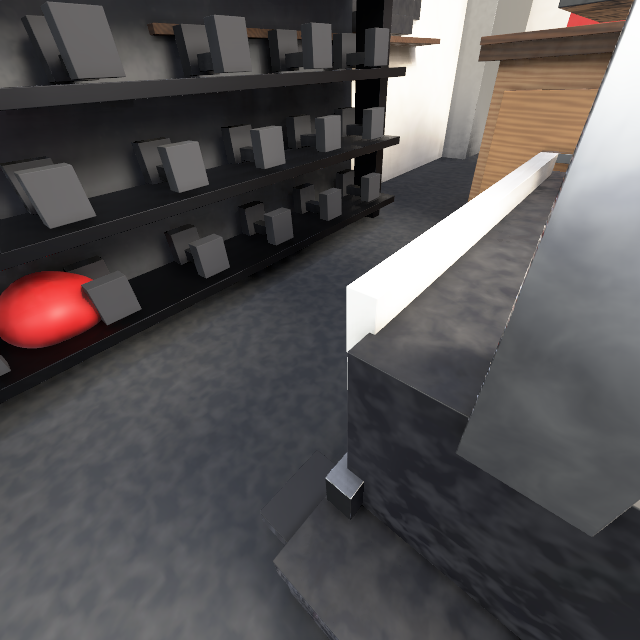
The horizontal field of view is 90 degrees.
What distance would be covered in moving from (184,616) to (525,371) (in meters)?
0.766

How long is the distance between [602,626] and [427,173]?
3.335 m

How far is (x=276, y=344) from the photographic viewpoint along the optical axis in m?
1.211

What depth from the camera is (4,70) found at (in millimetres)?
914

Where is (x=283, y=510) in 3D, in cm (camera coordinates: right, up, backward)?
(-7.5, -39.3, -65.2)

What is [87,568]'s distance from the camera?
67.4 cm

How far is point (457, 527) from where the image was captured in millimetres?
440

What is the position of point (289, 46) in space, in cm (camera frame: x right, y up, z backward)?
(-13.5, 121.4, -140.3)

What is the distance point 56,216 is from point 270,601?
1.073 meters

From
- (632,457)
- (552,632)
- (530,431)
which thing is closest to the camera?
(632,457)

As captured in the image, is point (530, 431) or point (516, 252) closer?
point (530, 431)

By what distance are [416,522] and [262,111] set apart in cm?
177.3

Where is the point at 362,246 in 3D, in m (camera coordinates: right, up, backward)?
(0.250, 0.432, -1.857)

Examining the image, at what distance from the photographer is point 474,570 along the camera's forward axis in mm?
466

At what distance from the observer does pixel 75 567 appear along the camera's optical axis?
677mm

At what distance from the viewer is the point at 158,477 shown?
82.3 cm

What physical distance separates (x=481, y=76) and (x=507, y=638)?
13.134 feet

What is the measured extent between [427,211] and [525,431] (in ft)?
7.402

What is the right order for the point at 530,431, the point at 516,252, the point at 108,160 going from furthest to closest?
the point at 108,160, the point at 516,252, the point at 530,431

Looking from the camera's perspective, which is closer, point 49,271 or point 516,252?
point 516,252

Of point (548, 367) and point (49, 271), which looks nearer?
point (548, 367)

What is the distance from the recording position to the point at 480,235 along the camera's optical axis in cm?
64.9

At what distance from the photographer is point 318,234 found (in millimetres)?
1646
